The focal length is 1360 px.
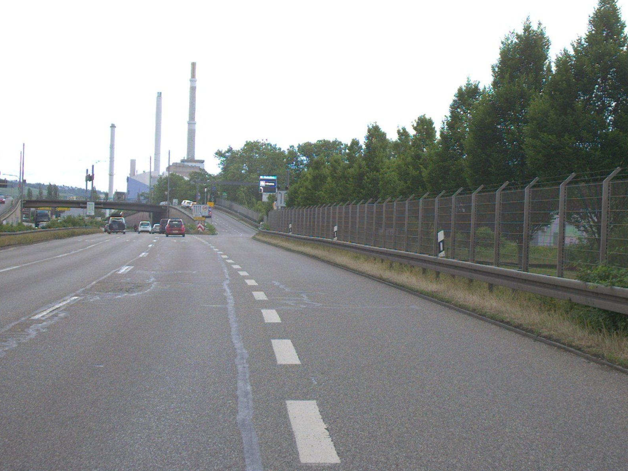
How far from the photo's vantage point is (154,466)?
27.6ft

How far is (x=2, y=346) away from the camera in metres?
16.1

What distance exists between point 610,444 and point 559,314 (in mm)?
10639

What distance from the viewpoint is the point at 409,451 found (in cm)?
899

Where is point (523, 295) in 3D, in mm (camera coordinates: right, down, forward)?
(3555, 1008, 23080)

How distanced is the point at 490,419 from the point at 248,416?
6.17 ft

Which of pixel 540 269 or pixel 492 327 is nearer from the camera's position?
pixel 492 327

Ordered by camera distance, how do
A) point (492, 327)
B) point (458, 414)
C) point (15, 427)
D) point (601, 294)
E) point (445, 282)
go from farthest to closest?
point (445, 282) > point (492, 327) > point (601, 294) > point (458, 414) > point (15, 427)

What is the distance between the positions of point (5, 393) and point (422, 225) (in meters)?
28.5

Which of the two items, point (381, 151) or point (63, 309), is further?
point (381, 151)

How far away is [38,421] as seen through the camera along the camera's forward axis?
1006 centimetres

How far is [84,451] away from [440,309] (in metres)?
15.6

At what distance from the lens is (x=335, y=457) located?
8737mm

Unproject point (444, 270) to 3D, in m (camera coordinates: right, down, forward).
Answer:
(2.87, 0.76, 29.93)

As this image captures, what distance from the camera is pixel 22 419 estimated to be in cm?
1020

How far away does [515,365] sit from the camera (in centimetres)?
1472

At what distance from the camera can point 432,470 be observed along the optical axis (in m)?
8.30

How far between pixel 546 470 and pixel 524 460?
32 centimetres

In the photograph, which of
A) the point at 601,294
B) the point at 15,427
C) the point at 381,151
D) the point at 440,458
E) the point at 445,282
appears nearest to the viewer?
the point at 440,458

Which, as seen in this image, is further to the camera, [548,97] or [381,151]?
[381,151]

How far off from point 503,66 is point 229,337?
2266 centimetres

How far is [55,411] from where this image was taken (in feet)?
34.8

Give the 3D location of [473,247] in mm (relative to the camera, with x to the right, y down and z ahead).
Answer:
(3676, 265, 31407)
